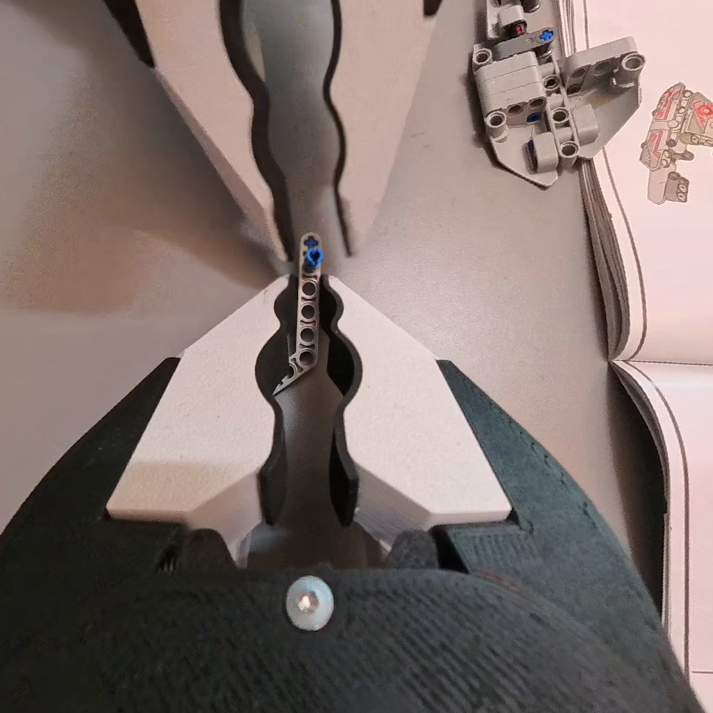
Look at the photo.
- Give the depth of the surface at (136, 362) relative to the camera.
(1) 13.9 cm
(2) 27.1 cm
- 1
- Tell me the distance from the viewpoint to the surface at (173, 297).
(1) 31.1 cm
(2) 14.5 cm
- 2
- Estimate how far from the lens the surface at (340, 19) is.
(1) 26.6 cm
(2) 46.9 cm
(3) 8.6 cm
(4) 15.1 cm
- 3
- The surface at (595, 28) is how far from the camera?
(1) 18.6 cm
(2) 32.0 cm
- 1
- In three-dimensional space, how far apart are the surface at (340, 19) and the surface at (173, 297)?
(1) 10.4 cm
(2) 17.9 cm
- 1
- which one closer to camera, the surface at (577, 22) or the surface at (44, 232)?
(1) the surface at (577, 22)
(2) the surface at (44, 232)
- 2
